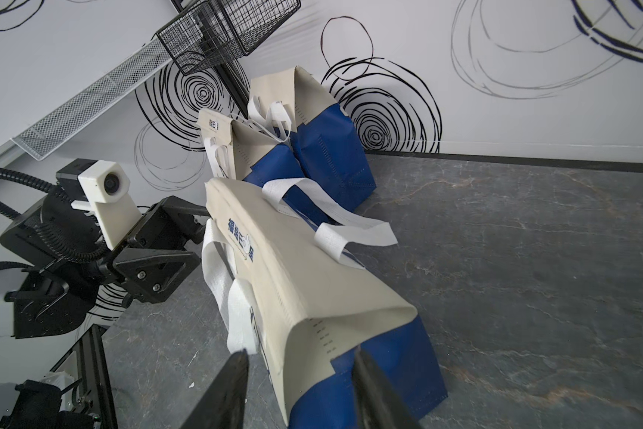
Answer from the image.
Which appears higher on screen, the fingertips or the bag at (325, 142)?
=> The bag at (325, 142)
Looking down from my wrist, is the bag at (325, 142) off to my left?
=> No
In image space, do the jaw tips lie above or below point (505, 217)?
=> Below
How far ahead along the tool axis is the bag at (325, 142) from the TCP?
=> 36.1 cm
